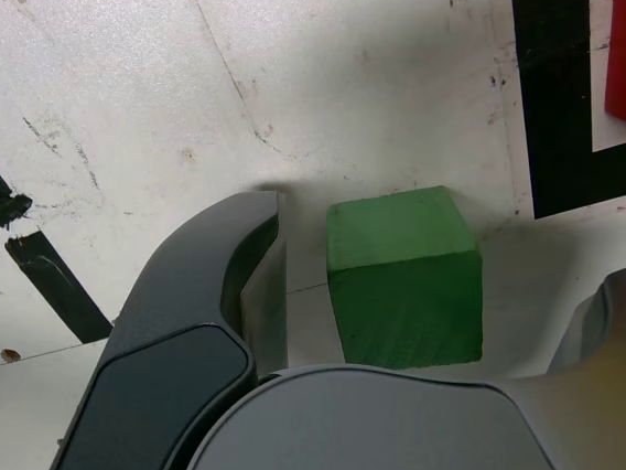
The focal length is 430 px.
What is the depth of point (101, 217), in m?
0.158
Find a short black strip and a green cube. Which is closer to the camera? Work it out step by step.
Short black strip: pixel (34, 255), depth ≈ 17.0 cm
Green cube: pixel (403, 258), depth ≈ 10.5 cm
Compare the depths: 10.5 < 17.0
Closer to the camera: green cube
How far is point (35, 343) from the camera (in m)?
0.197
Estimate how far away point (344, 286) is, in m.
0.109
